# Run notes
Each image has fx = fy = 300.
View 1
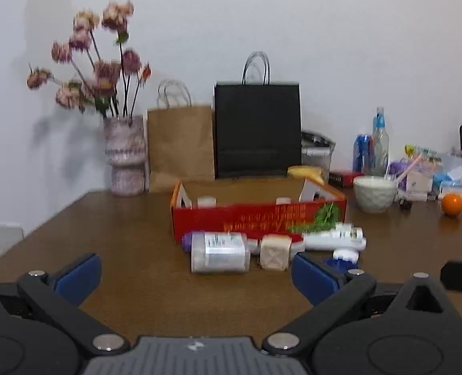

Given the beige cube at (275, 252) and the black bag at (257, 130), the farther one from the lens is the black bag.
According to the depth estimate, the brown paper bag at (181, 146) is 90.6cm from the camera.
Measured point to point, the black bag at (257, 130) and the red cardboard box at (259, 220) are 40.8cm apart.
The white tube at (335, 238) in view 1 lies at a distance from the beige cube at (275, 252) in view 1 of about 12.4cm.
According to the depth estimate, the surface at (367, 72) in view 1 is 96.8cm from the camera.
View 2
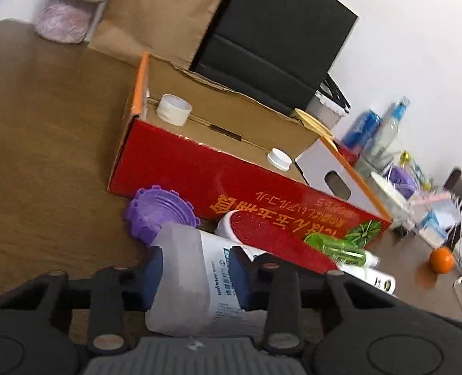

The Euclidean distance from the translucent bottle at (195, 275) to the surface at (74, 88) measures 32.5cm.
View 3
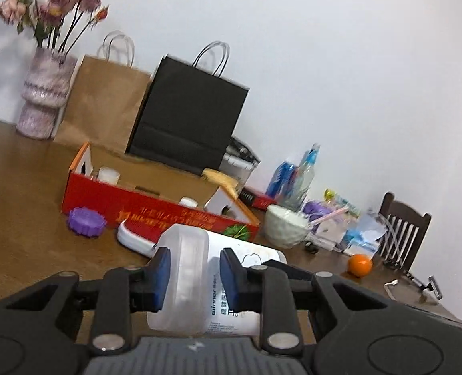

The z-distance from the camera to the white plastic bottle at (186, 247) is 14.8cm.
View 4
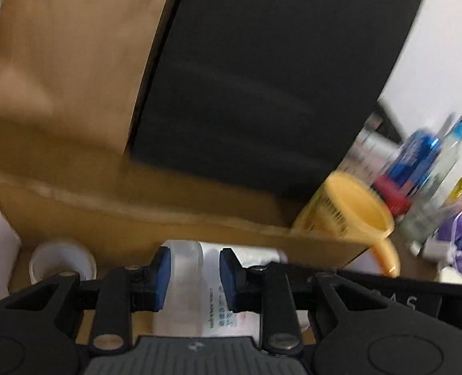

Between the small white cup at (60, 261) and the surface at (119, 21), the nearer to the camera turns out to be the small white cup at (60, 261).
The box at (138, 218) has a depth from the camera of 18.7cm.
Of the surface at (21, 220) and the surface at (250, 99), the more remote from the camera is the surface at (250, 99).
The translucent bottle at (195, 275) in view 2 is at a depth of 13.8cm.
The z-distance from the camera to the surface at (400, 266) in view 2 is 44.8cm.
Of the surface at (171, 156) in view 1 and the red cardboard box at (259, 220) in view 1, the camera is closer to the red cardboard box at (259, 220) in view 1.
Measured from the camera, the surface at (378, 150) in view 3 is 118.2cm away.
